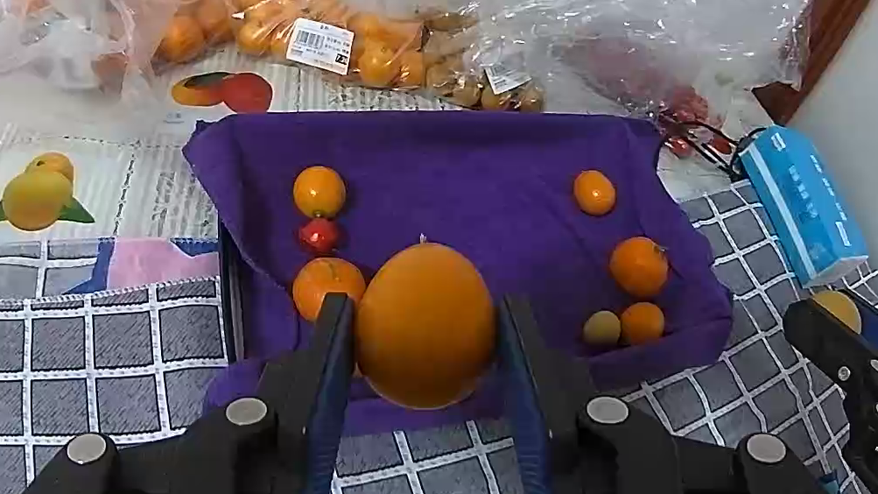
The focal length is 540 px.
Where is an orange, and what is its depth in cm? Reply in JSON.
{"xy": [425, 321], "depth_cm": 10.5}
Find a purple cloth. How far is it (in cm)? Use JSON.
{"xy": [484, 186], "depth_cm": 40.7}
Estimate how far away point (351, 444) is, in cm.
26.4
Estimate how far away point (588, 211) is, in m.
0.41
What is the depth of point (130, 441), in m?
0.23
